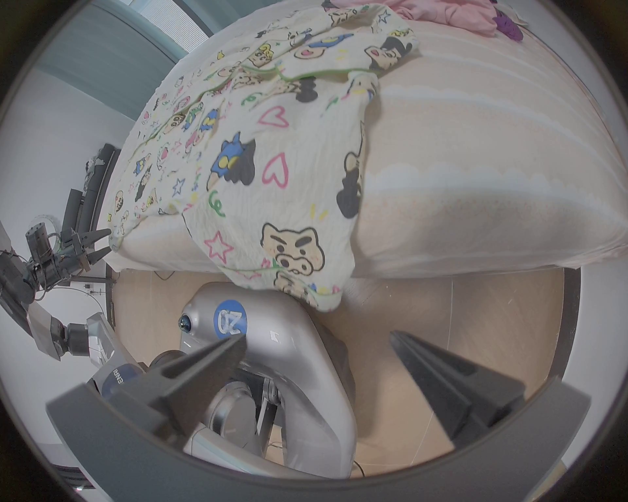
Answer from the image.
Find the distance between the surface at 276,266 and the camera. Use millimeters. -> around 139 millimeters
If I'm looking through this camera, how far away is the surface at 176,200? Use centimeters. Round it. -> around 14 centimeters
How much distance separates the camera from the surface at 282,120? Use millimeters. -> around 98 millimeters
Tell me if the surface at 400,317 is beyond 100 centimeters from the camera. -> no
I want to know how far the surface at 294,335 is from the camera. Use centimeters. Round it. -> around 29 centimeters
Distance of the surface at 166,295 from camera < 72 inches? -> yes
